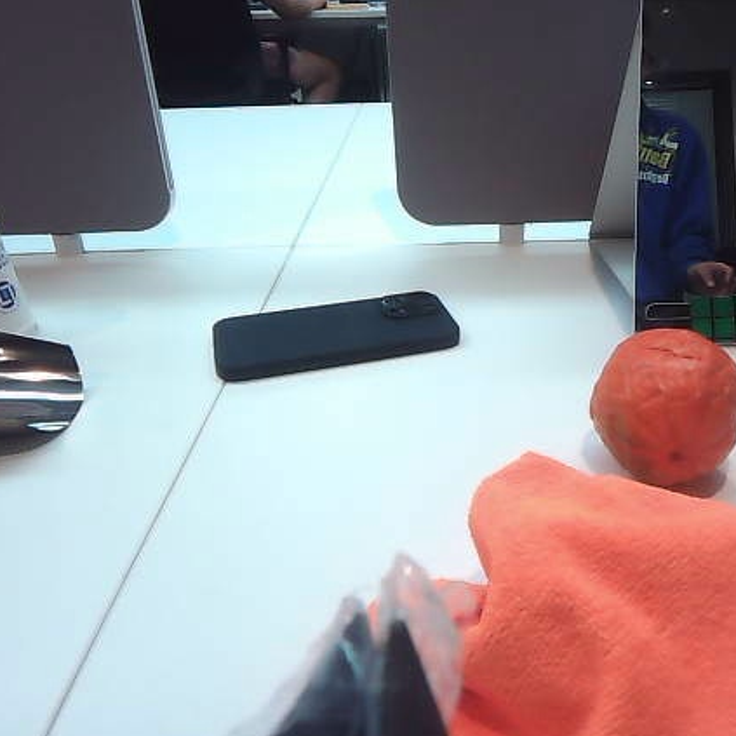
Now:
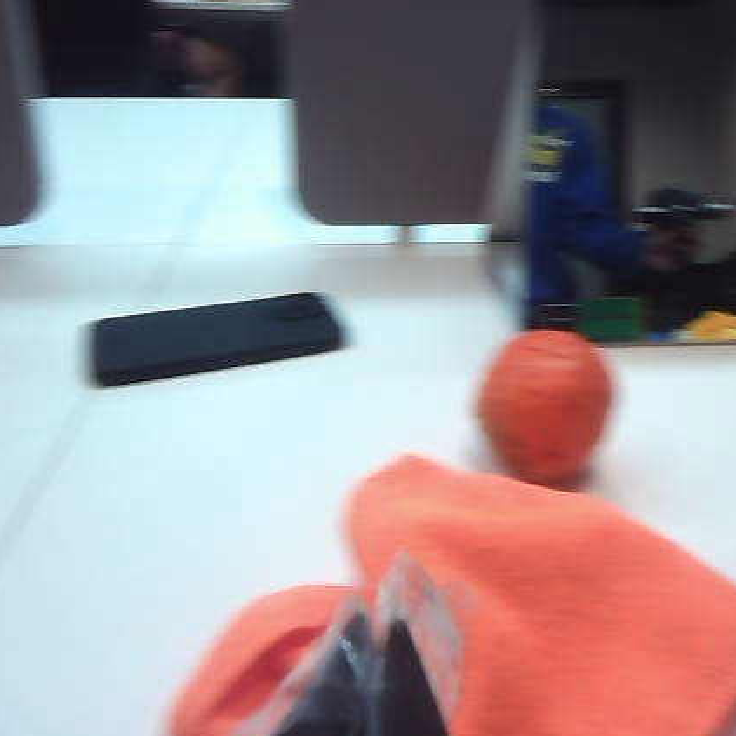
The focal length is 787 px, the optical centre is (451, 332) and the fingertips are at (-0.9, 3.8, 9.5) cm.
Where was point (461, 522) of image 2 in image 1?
[591, 525]
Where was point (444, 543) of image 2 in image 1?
[574, 545]
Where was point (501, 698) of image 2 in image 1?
[640, 706]
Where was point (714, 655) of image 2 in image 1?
out of view
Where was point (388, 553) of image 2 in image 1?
[517, 553]
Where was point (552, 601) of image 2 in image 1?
[690, 609]
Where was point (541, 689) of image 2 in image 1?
[683, 701]
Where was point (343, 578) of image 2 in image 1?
[469, 576]
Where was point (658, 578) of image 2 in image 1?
out of view
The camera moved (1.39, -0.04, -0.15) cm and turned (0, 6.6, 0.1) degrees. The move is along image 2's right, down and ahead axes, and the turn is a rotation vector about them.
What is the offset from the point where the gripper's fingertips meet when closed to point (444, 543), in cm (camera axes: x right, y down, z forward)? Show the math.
Match in image 1: (574, 545)
Lens distortion: small
With the camera's turn undone = (574, 545) rotated by (0, -6.6, -0.1) degrees = (483, 542)
Disparity in x = 483 - 444 = 39 px
Pixels from centre = 483 - 451 = 32 px
Depth = (focal length · move right - pixels from centre · move ahead) / disparity = (787 · 1.39 - 32 · (-0.15)) / 39 = (1093.93 - (-4.8)) / 39 = 1098.73 / 39 = 28.2 cm
Right of the camera = (x - centre x) · depth / focal length = (444 - 451) · 28.2 / 787 = -0.3 cm
Down from the camera = (y - centre y) · depth / focal length = (543 - 332) · 28.2 / 787 = 7.6 cm
From the fingertips = (right, down, depth) - fingertips = (-0.3, 7.6, 28.2) - (-0.9, 3.8, 9.5) = (0.6, 3.8, 18.7) cm
Between the fingers? no
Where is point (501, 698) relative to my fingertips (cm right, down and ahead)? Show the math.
Match in image 1: (640, 706)
Lens distortion: small
With the camera's turn undone = (640, 706) rotated by (0, -6.6, -0.1) degrees = (547, 698)
Disparity in x = 547 - 501 = 46 px
Pixels from centre = 547 - 451 = 96 px
Depth = (focal length · move right - pixels from centre · move ahead) / disparity = (787 · 1.39 - 96 · (-0.15)) / 46 = (1093.93 - (-14.4)) / 46 = 1108.33 / 46 = 24.1 cm
Right of the camera = (x - centre x) · depth / focal length = (501 - 451) · 24.1 / 787 = 1.5 cm
Down from the camera = (y - centre y) · depth / focal length = (698 - 332) · 24.1 / 787 = 11.2 cm
From the fingertips = (right, down, depth) - fingertips = (1.5, 11.2, 24.1) - (-0.9, 3.8, 9.5) = (2.4, 7.4, 14.6) cm
Between the fingers? no
